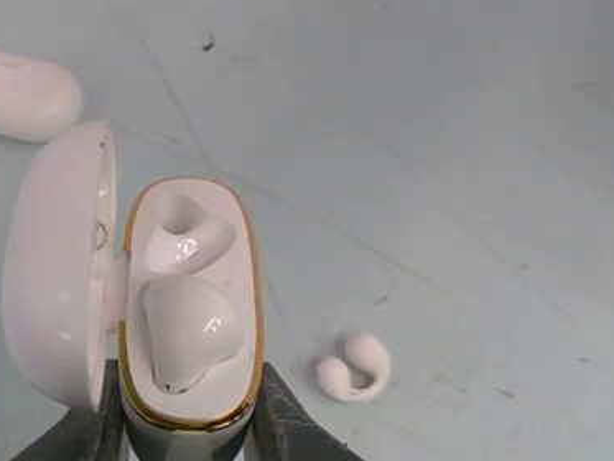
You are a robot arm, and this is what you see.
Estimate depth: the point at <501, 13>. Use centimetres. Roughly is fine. approximately 40 centimetres
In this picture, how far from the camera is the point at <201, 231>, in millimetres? approximately 121 millimetres
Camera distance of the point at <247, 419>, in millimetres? approximately 107 millimetres
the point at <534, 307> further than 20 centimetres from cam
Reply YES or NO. YES
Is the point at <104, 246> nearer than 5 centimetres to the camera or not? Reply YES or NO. NO
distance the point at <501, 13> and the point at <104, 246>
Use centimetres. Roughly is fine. approximately 34 centimetres
